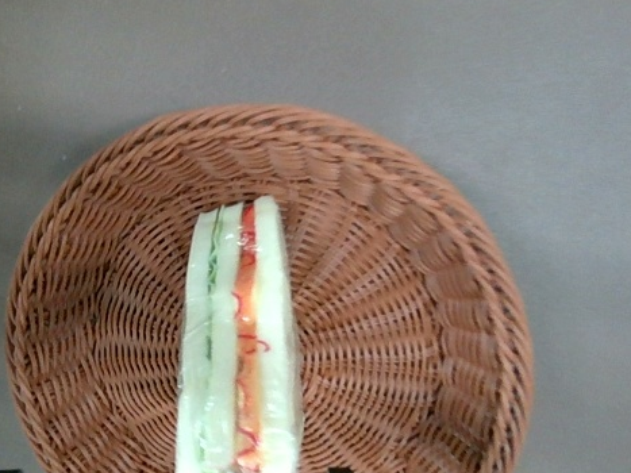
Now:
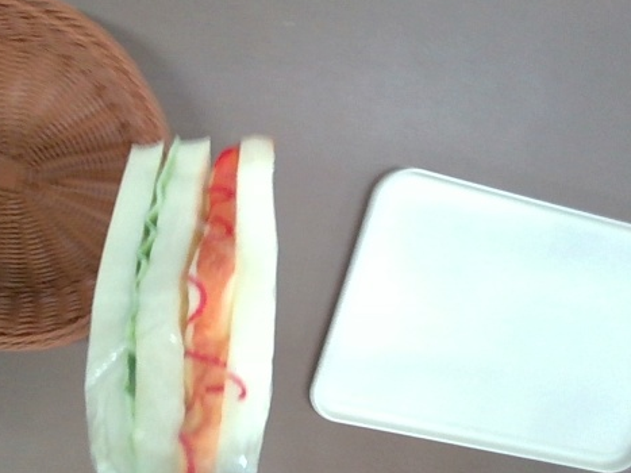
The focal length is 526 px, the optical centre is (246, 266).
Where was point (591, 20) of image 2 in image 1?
out of view
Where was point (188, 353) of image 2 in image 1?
moved
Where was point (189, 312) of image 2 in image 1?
moved
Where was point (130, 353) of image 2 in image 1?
moved
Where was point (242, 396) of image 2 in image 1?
moved
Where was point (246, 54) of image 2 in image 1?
out of view
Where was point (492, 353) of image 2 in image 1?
out of view
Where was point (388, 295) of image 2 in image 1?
out of view
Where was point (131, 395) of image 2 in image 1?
moved
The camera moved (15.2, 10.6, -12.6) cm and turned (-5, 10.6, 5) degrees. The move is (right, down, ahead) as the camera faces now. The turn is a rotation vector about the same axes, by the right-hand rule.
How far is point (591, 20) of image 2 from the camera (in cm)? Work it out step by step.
In image 1: out of view, so can't triangulate
Depth by eye ≈ 44.1 cm
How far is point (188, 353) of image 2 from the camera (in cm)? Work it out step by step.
In image 1: it moved, so can't triangulate
Depth by eye ≈ 12.5 cm
